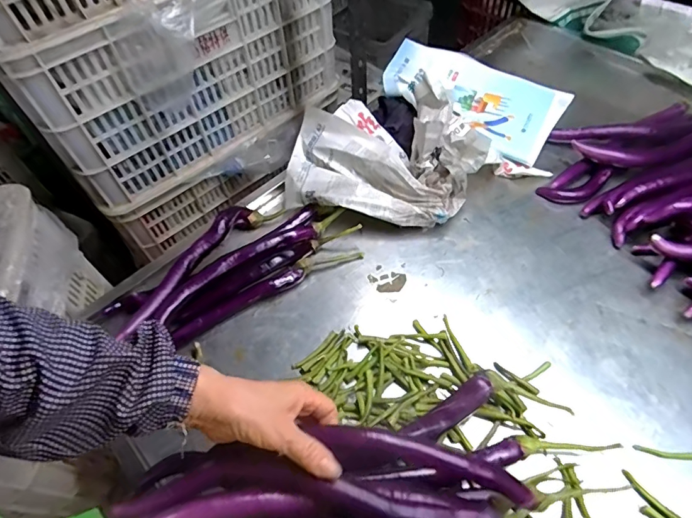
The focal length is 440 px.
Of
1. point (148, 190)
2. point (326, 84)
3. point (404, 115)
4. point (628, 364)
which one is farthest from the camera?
point (326, 84)

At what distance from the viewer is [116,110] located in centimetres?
73.5

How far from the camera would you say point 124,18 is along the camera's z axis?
2.161ft

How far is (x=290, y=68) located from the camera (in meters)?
0.933

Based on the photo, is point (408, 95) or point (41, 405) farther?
point (408, 95)

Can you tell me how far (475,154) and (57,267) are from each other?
634 millimetres

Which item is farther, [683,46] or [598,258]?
[683,46]

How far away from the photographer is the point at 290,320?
23.70 inches

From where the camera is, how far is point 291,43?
2.966ft

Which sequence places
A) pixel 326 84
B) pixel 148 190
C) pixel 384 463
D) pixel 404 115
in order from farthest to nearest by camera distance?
1. pixel 326 84
2. pixel 148 190
3. pixel 404 115
4. pixel 384 463

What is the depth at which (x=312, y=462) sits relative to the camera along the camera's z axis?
372 mm

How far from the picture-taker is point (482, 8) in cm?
107.4

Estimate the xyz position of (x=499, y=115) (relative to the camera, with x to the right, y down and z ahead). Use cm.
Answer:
(27.9, -26.1, 79.6)

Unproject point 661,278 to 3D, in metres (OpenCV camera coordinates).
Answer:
(0.409, 0.026, 0.568)

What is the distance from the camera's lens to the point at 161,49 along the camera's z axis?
0.711 m

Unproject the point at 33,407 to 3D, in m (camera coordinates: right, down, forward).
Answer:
(-0.228, 0.108, 0.319)

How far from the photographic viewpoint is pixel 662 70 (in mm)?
839

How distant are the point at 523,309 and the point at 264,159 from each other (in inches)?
23.71

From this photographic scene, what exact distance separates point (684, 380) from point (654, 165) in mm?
337

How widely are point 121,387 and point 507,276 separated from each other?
49.7 centimetres

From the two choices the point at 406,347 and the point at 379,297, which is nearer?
the point at 406,347

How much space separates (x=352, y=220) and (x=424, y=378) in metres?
0.263

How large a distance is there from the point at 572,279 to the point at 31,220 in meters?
0.768
